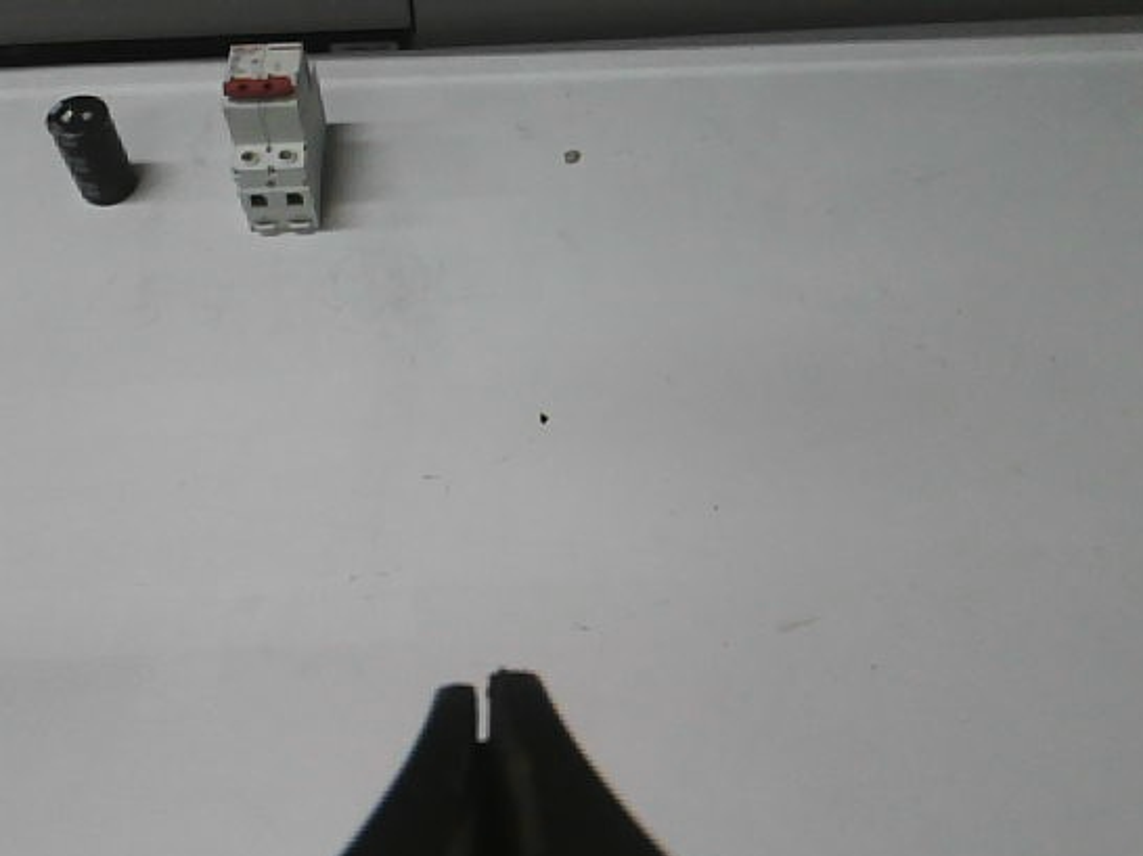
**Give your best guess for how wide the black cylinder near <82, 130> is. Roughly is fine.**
3 cm

